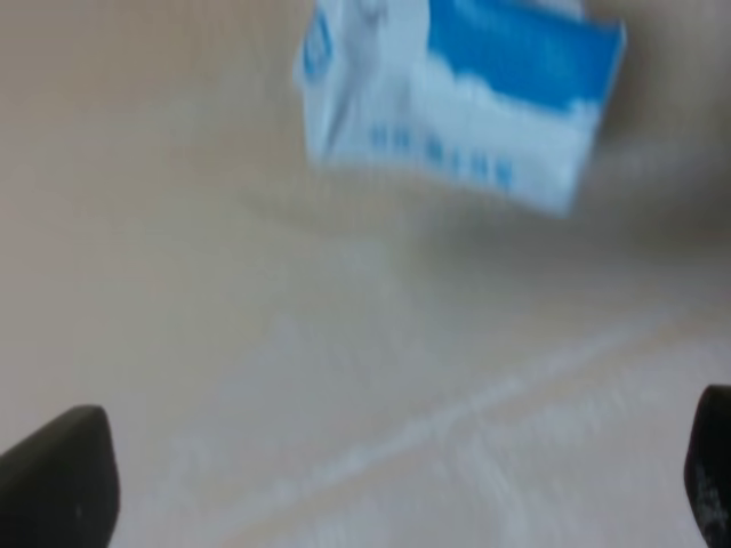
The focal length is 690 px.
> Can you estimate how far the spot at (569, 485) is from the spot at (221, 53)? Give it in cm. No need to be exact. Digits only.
23
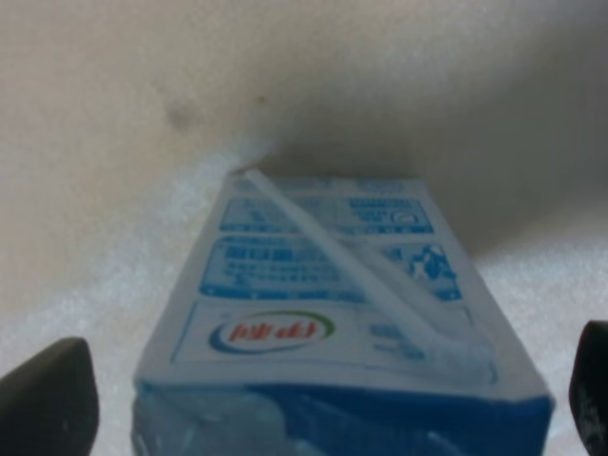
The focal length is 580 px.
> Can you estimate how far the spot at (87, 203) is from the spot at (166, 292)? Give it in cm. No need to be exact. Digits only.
4
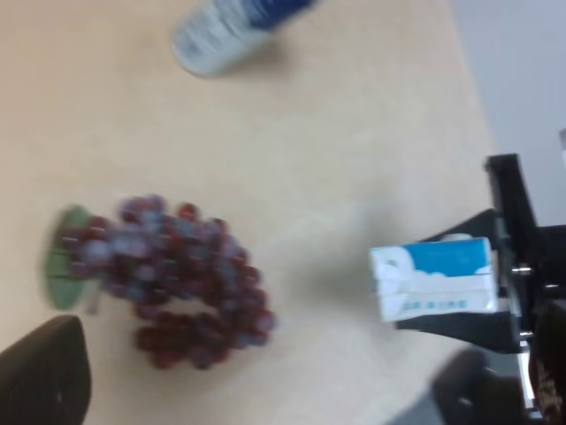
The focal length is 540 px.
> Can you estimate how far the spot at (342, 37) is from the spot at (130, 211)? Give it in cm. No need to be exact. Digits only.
37
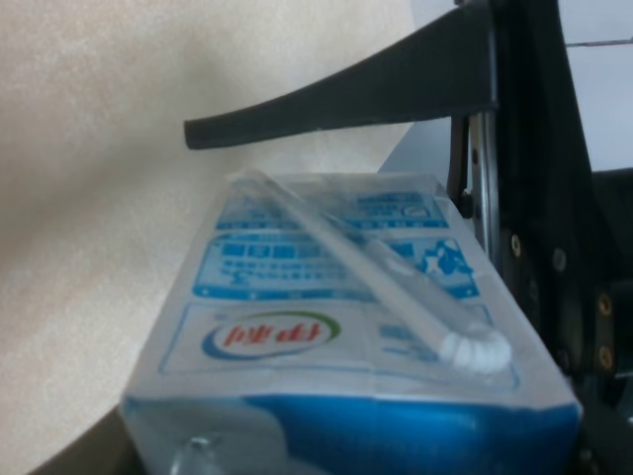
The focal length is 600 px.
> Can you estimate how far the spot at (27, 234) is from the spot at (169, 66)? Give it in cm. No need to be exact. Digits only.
13
